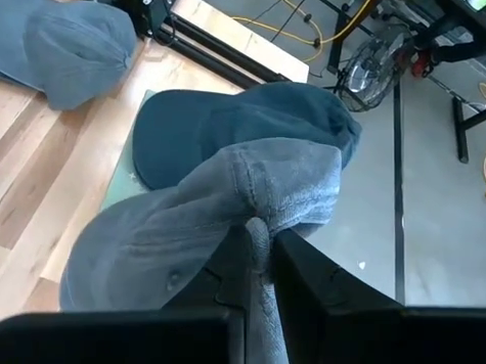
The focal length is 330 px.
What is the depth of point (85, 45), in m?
0.482
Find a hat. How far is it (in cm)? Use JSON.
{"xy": [191, 123], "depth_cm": 36.1}
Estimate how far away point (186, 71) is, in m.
0.659
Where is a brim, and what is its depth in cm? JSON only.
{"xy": [173, 112], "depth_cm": 36.9}
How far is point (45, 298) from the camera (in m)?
0.409
